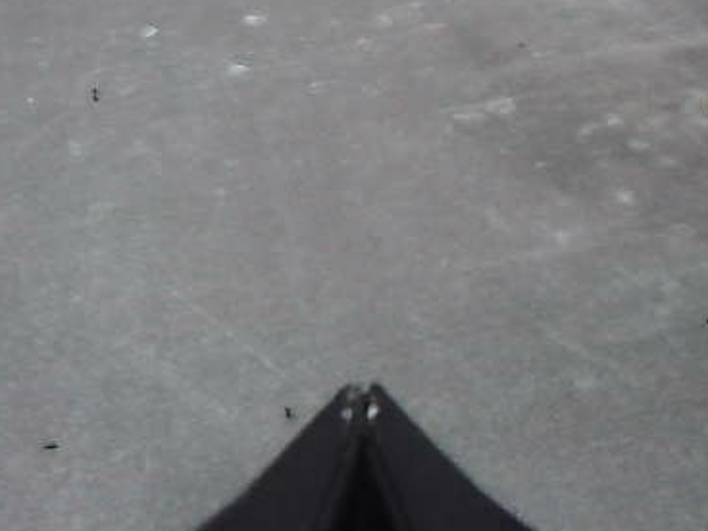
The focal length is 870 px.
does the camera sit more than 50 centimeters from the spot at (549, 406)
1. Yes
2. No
2
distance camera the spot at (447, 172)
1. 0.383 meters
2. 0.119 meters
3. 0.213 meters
1
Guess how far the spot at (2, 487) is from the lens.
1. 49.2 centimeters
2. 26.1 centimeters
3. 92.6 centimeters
2
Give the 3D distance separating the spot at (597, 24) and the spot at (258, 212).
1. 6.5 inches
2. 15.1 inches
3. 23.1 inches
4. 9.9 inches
4
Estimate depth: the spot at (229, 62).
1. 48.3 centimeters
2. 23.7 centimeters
1
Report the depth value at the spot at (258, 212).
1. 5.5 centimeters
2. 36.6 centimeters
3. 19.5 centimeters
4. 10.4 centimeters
2
